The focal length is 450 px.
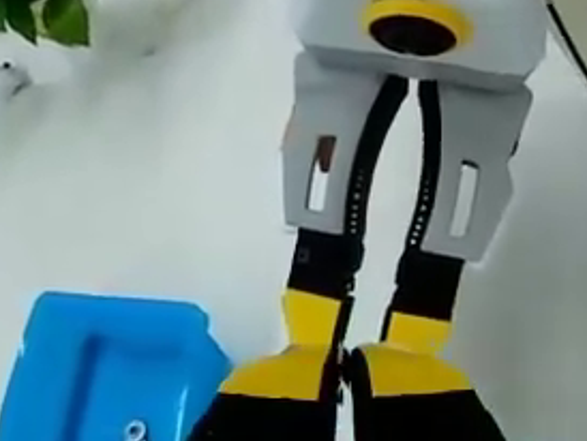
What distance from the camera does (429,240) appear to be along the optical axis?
0.147 meters

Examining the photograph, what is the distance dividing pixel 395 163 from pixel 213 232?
0.476 feet

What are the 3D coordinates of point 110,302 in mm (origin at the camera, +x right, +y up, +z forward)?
(-105, -50, 243)

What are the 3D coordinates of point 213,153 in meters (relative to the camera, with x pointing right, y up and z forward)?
(-0.070, 0.057, 0.385)

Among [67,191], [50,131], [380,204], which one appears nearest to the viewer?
[380,204]

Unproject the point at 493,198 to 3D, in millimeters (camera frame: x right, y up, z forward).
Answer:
(68, 6, 142)

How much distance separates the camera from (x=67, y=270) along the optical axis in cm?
33.3

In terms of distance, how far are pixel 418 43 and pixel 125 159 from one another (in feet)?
1.171

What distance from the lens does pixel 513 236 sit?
269 millimetres

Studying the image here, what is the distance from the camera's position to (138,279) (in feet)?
1.033

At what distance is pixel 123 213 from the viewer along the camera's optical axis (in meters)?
0.361

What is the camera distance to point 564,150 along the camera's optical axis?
0.981 feet

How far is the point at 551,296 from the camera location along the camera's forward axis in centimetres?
23.6

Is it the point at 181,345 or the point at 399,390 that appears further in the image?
the point at 181,345

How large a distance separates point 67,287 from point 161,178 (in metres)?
0.125

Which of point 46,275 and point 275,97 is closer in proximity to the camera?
point 46,275

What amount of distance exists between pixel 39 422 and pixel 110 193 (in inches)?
8.45

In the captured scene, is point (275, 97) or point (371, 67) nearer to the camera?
point (371, 67)

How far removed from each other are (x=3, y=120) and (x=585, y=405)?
68.6 centimetres

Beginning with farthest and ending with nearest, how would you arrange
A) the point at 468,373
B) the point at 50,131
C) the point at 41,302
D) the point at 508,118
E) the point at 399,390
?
the point at 50,131
the point at 41,302
the point at 468,373
the point at 508,118
the point at 399,390

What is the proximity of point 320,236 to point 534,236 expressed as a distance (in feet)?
0.592

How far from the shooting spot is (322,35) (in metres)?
0.119

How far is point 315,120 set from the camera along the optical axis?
6.25 inches
